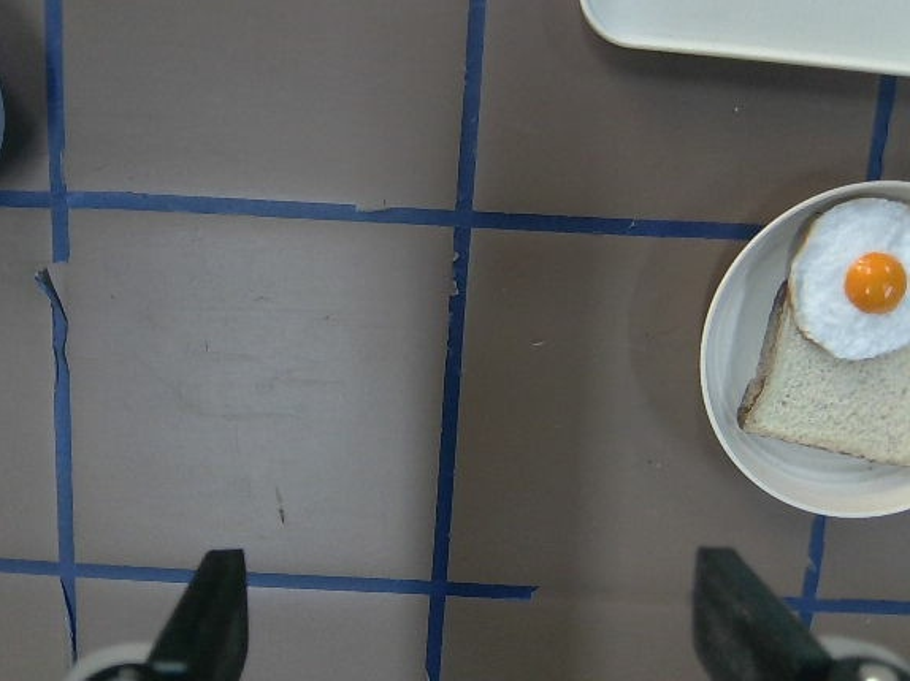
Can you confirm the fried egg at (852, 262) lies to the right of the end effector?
Yep
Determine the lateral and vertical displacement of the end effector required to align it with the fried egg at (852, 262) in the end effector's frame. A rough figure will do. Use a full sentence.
To line the gripper up with the fried egg at (852, 262) in its own frame, it should move 23 centimetres to the right and 5 centimetres up.
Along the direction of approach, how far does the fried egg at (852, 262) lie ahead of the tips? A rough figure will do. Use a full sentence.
Projected onto the approach axis, the distance from the fingertips to the fried egg at (852, 262) comes to 26 centimetres.
